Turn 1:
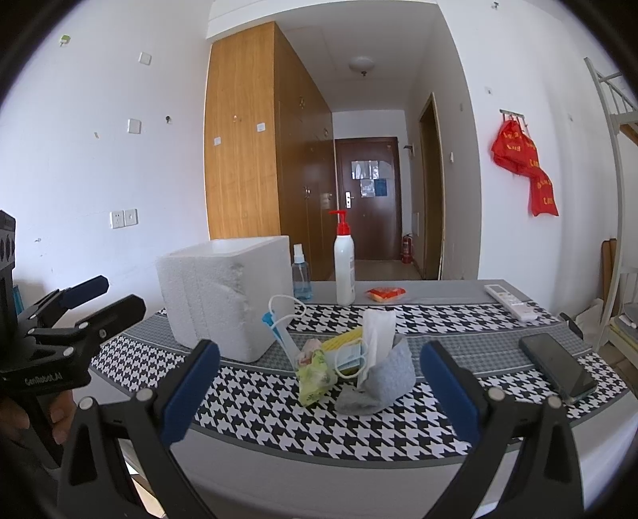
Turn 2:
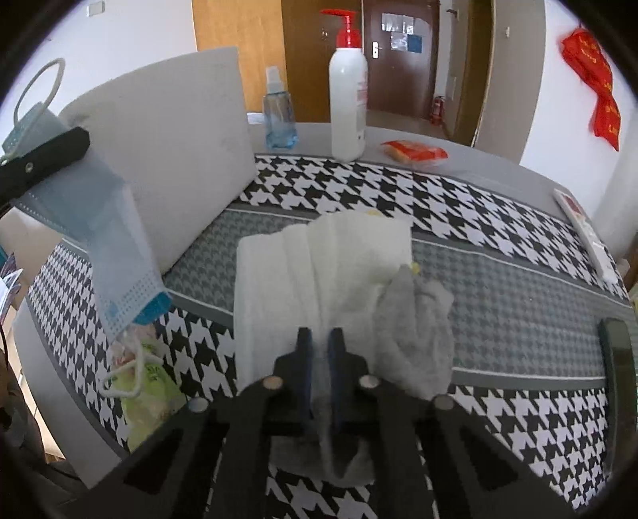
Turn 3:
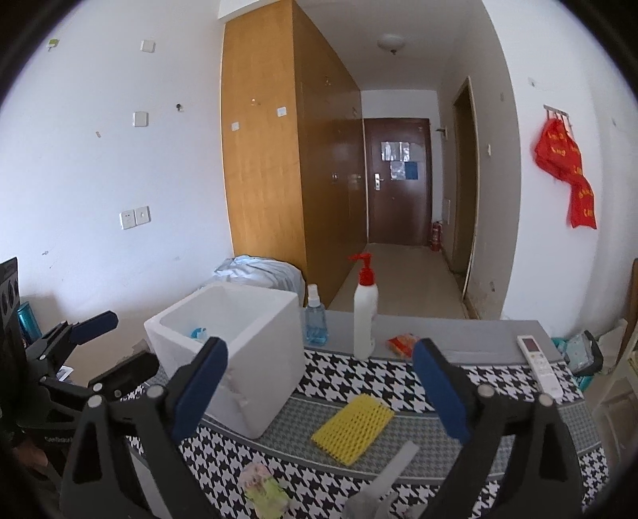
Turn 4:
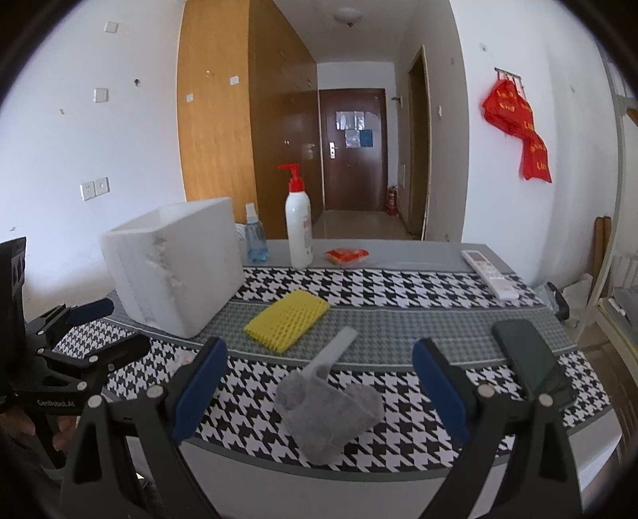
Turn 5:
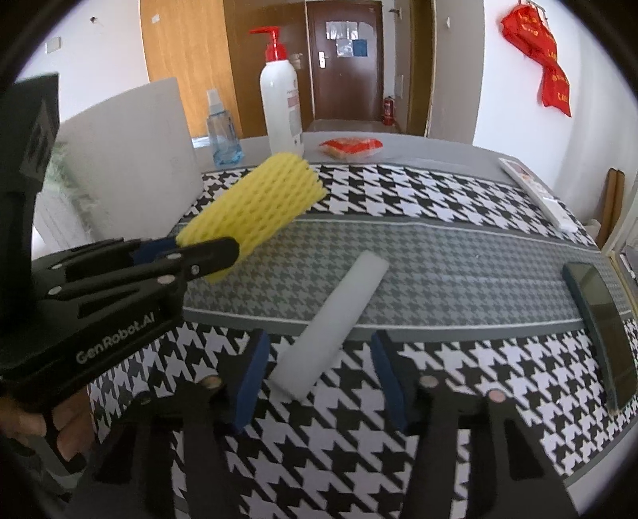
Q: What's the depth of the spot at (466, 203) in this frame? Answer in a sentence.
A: It's roughly 0.23 m from the lens.
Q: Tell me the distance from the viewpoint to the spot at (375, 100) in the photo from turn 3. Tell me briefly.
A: 3.07 m from the camera.
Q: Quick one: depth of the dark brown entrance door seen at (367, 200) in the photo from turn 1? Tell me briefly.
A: Estimated at 3.80 m.
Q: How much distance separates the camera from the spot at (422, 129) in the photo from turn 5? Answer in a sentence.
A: The spot at (422, 129) in the photo from turn 5 sits about 2.18 m away.
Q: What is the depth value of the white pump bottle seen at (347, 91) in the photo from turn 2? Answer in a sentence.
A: It's roughly 0.21 m from the lens.
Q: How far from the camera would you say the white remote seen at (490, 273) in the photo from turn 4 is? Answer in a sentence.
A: The white remote seen at (490, 273) in the photo from turn 4 sits about 0.38 m away.
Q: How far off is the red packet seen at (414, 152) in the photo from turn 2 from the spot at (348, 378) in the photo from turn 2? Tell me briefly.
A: ~0.28 m
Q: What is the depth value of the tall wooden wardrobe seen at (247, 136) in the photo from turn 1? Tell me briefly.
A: Estimated at 1.45 m.
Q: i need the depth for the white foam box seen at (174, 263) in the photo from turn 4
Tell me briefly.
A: 0.26 m, roughly.
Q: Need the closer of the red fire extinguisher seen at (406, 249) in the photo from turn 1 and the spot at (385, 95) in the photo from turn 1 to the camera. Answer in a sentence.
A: That's the spot at (385, 95) in the photo from turn 1.
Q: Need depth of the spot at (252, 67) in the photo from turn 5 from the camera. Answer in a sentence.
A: The depth is 1.11 m.
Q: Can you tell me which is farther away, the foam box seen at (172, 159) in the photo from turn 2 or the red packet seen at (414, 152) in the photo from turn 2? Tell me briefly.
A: The red packet.
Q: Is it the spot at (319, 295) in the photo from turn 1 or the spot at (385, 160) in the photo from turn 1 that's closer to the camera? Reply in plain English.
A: Should be the spot at (319, 295) in the photo from turn 1.
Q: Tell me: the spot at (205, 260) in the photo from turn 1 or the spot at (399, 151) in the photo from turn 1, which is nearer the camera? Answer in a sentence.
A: That's the spot at (205, 260) in the photo from turn 1.
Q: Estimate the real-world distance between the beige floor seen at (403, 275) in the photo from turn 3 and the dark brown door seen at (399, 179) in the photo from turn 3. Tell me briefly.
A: About 1.69 m, straight-line.
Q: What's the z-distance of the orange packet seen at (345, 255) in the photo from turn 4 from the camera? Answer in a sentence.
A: I'd say 0.47 m.
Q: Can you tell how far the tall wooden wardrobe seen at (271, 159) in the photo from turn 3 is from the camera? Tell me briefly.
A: Maybe 1.41 m.
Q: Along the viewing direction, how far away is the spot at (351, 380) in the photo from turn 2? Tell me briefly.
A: Maybe 0.08 m.
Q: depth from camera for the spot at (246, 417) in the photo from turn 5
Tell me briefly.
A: Roughly 0.07 m.
